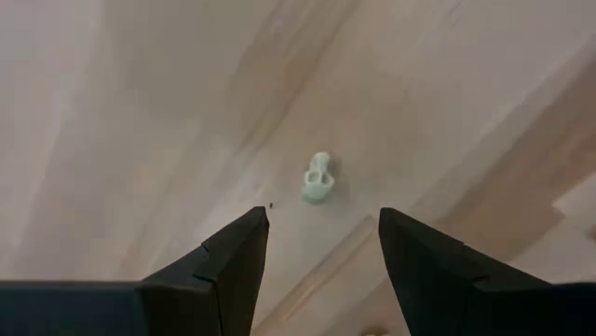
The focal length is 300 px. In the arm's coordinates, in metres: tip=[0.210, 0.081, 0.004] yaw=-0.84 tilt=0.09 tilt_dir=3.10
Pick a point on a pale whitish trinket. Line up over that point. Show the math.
Pale whitish trinket: at (317, 177)
Going straight down, the gripper lands at: (326, 192)
Offset right in the picture ≈ -0.005 m
Offset up in the picture ≈ 0.007 m
Picture right, in the arm's axes = (cos(yaw), sin(yaw)) = (cos(-0.84), sin(-0.84)) = (0.667, -0.745)
Picture up, in the arm's axes = (-sin(yaw), cos(yaw)) = (0.745, 0.667)
Move = offset right · picture right + offset up · picture up = -0.005 · (0.667, -0.745) + 0.007 · (0.745, 0.667) = (0.002, 0.008) m
Goal = tip + move = (0.210, 0.081) + (0.002, 0.008) = (0.212, 0.089) m
Length of the move = √(0.002² + 0.008²) = 0.008 m
Lined up before moving (within 0.02 m)? 0.008 < 0.02, so yes
